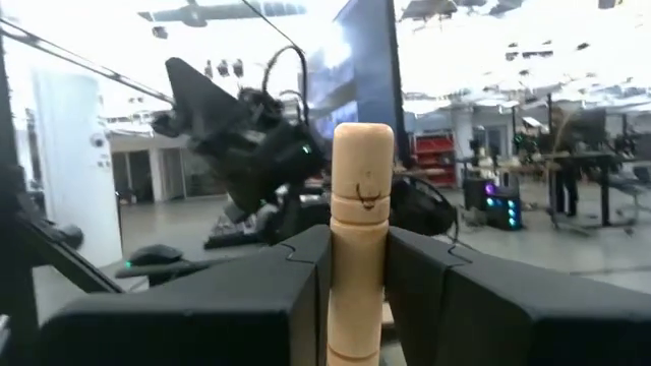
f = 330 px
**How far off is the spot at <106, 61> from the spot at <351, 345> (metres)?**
About 4.99 m.

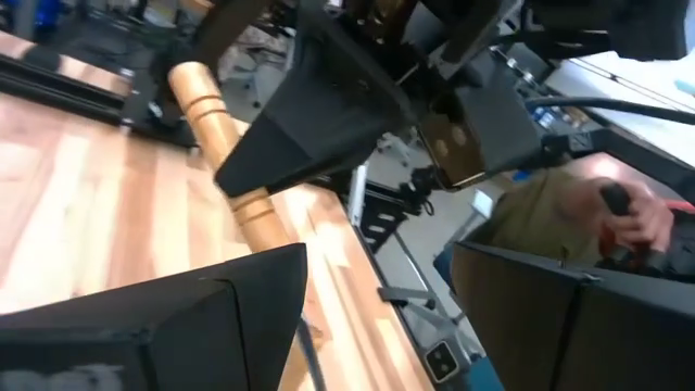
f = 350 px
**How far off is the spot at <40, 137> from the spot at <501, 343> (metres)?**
About 0.60 m.

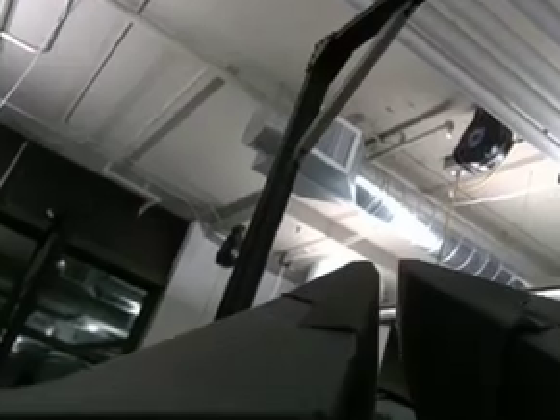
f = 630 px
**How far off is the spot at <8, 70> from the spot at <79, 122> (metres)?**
About 0.58 m.

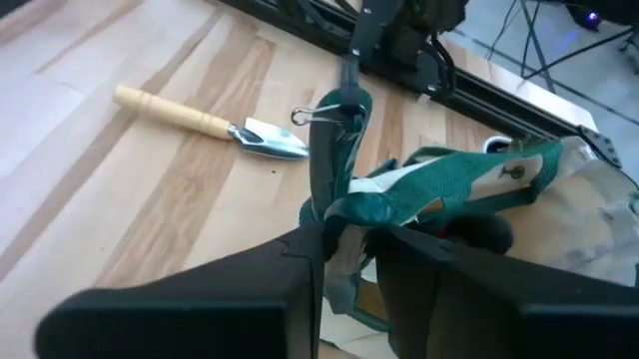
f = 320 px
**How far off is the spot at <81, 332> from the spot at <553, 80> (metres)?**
About 3.64 m.

